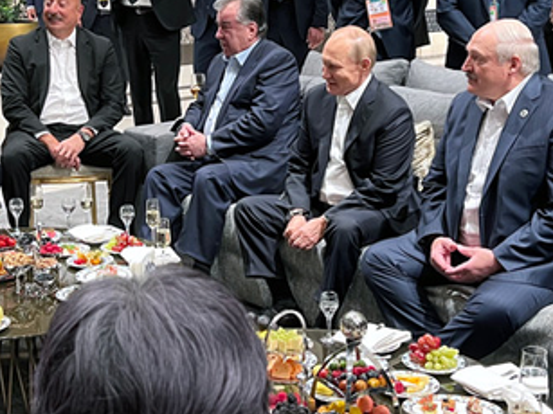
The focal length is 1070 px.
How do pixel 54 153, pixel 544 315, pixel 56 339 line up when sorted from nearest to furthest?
1. pixel 56 339
2. pixel 544 315
3. pixel 54 153

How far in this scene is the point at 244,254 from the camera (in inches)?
182

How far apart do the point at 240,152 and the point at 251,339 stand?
12.9 feet

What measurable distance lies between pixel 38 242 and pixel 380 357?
1539 millimetres

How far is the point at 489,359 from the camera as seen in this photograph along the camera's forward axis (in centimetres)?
378

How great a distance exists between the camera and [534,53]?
12.5ft

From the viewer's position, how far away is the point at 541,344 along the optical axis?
142 inches

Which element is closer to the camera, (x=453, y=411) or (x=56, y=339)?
(x=56, y=339)

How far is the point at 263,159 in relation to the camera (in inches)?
196

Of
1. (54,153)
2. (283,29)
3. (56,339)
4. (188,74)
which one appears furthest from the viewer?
(188,74)

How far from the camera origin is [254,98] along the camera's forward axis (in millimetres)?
5049

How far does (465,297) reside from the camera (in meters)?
3.82

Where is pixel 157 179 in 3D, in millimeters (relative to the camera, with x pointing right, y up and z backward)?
(-567, 134, -5057)

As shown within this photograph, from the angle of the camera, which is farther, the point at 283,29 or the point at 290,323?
the point at 283,29

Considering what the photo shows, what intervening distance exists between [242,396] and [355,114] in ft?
11.0

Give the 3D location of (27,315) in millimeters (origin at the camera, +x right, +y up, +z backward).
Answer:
(-814, -356, -3473)

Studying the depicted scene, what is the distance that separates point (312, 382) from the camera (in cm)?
285

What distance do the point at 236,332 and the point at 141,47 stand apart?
628cm

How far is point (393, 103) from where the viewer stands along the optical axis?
4.33 m

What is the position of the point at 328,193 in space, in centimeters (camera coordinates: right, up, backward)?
(22, 6, -456)

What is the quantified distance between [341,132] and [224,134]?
73cm

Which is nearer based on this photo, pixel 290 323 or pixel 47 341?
pixel 47 341

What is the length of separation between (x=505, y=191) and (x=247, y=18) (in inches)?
68.9
